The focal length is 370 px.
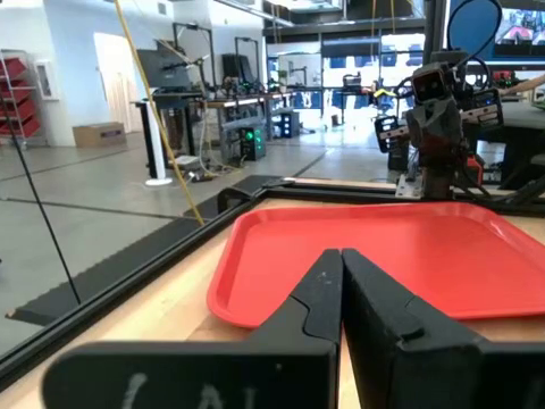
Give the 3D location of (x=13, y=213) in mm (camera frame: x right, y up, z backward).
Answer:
(-2284, -76, -3454)

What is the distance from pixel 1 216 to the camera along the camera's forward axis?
3.368m

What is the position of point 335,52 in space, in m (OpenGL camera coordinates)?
(0.832, 1.992, -4.781)

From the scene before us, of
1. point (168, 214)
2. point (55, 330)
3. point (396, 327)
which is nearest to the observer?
point (396, 327)

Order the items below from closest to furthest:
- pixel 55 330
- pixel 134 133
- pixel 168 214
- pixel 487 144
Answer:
pixel 55 330, pixel 487 144, pixel 168 214, pixel 134 133

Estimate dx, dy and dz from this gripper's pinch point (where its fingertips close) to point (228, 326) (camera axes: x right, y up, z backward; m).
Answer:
(-0.066, -0.108, -0.282)

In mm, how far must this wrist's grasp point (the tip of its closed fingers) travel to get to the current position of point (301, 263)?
410

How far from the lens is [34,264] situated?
2.446 m

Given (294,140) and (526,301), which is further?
(294,140)

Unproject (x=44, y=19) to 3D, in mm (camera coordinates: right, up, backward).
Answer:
(-2975, 2425, -5112)

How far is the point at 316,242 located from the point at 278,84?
4714mm

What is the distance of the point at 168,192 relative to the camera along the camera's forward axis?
11.788 ft

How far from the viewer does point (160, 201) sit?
10.982 ft

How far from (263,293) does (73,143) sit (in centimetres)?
598.9

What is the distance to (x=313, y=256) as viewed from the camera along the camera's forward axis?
20.85 inches

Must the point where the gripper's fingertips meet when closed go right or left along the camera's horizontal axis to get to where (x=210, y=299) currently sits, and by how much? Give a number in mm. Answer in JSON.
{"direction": "left", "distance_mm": 86}

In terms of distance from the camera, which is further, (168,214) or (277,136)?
(277,136)

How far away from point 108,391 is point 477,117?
0.572 m

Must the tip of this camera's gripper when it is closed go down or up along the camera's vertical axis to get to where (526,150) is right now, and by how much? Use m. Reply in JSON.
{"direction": "up", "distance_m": 0.153}

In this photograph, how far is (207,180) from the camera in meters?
4.088

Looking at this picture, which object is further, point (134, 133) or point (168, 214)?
point (134, 133)

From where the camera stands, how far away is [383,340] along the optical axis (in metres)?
0.064

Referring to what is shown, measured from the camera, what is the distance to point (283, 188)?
833mm

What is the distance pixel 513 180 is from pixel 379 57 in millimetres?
4253

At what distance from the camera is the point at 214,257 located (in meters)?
0.551

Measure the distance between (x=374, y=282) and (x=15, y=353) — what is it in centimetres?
39.0

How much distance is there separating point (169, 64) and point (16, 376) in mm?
4046
